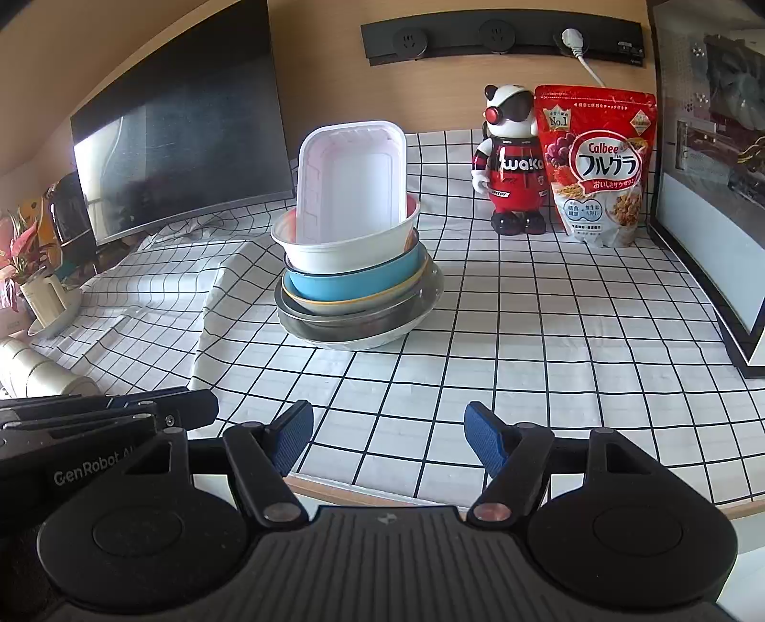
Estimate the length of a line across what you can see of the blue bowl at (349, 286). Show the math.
Real size: about 12.1 cm
Opposite edges: (292, 285), (420, 266)
Size in the image = sqrt((420 - 292)^2 + (285 - 266)^2) = 129 px
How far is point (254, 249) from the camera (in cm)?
53.9
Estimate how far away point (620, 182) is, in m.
0.420
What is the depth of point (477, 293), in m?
0.390
